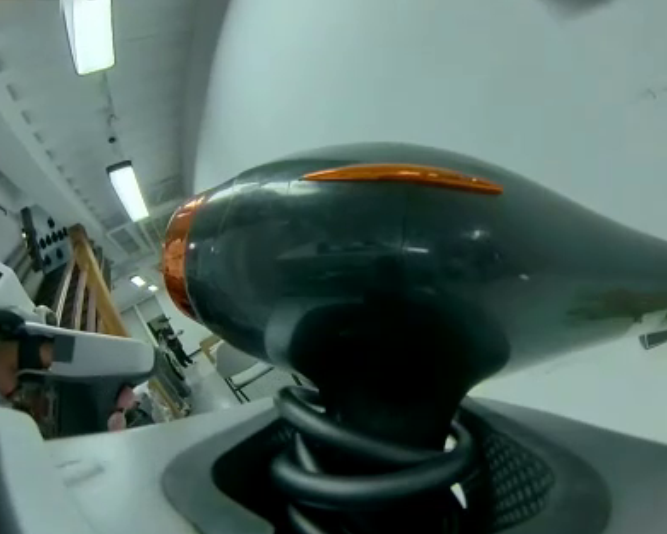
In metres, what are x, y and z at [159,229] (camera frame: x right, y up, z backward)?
(-2.563, 0.536, -3.525)

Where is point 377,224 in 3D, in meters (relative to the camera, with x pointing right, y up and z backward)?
(0.012, 0.011, -0.067)

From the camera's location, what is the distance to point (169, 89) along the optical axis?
160.0cm

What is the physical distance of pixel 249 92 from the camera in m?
0.951

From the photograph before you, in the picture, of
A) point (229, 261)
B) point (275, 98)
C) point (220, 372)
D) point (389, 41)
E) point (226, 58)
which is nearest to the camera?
point (229, 261)

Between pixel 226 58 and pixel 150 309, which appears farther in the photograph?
pixel 150 309

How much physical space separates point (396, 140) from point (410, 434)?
1.924ft

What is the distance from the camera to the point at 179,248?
0.095 meters

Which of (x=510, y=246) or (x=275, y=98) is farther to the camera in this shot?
(x=275, y=98)

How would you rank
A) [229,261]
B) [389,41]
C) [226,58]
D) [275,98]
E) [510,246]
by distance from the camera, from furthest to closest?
[226,58]
[275,98]
[389,41]
[229,261]
[510,246]

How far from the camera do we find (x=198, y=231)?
89mm

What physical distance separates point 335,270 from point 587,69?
47.6cm

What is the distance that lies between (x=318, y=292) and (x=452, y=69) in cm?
51.8

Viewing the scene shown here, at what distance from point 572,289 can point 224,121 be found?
1591mm

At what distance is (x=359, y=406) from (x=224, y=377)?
1990mm

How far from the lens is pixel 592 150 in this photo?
24.9cm

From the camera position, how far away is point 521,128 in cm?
32.6

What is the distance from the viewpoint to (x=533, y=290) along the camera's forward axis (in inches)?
2.40

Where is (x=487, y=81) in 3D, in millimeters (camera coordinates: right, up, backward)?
(249, 324, -333)

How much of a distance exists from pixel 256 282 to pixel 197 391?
4338mm

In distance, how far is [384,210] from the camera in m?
0.067

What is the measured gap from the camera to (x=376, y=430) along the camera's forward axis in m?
0.079

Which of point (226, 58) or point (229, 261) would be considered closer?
point (229, 261)
